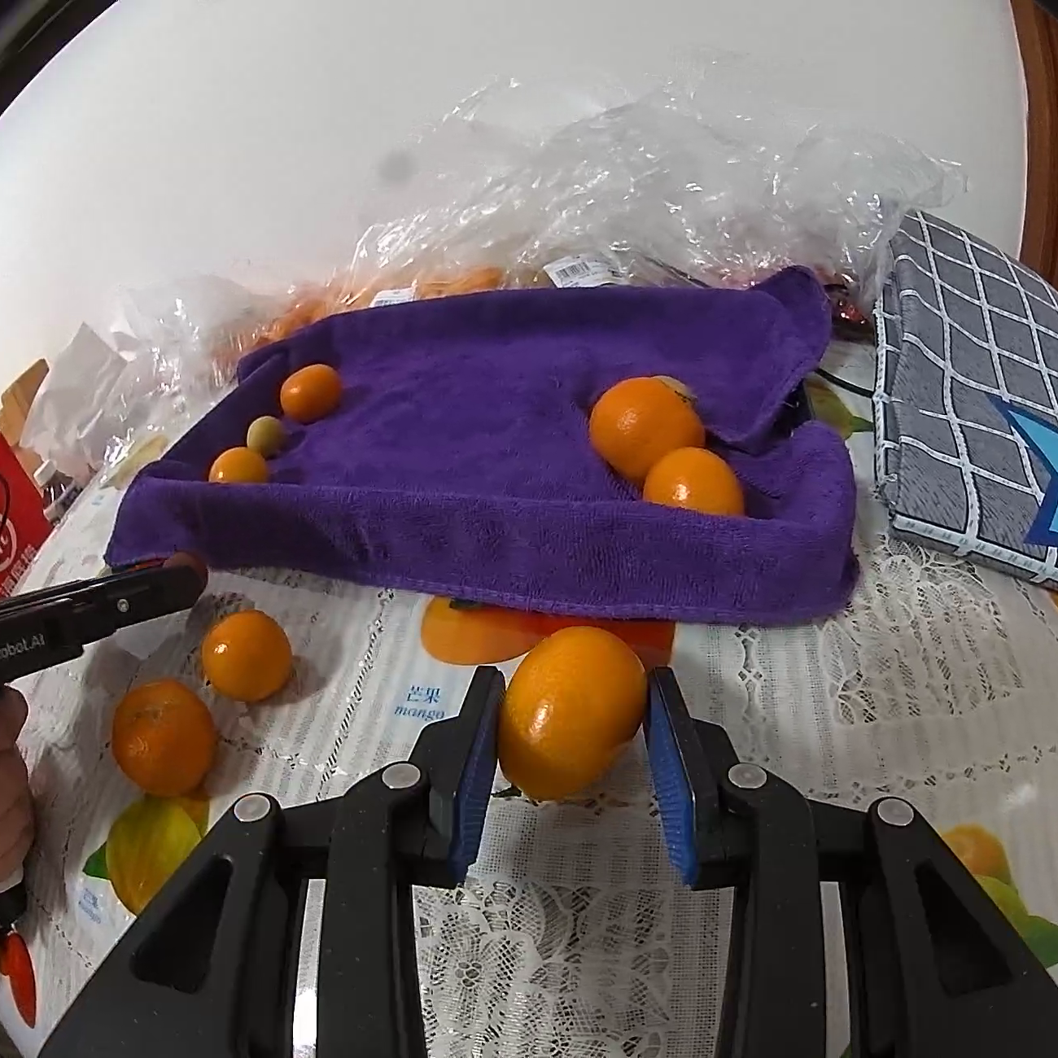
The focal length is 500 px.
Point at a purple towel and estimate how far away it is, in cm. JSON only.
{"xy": [452, 472], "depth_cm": 21.7}
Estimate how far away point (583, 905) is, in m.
0.10
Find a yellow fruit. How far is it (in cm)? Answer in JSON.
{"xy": [574, 699], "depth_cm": 10.0}
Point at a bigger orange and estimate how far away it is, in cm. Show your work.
Location: (643, 420)
Edge pixels: (598, 451), (685, 399)
Span in pixels = sqrt((685 - 598)^2 + (451 - 399)^2) = 101 px
Physical span: about 3.7 cm
Distance from the camera = focal length * physical span / span in pixels = 500 * 3.7 / 101 = 18.3 cm
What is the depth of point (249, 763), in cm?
13.0
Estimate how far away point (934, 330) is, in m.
0.20
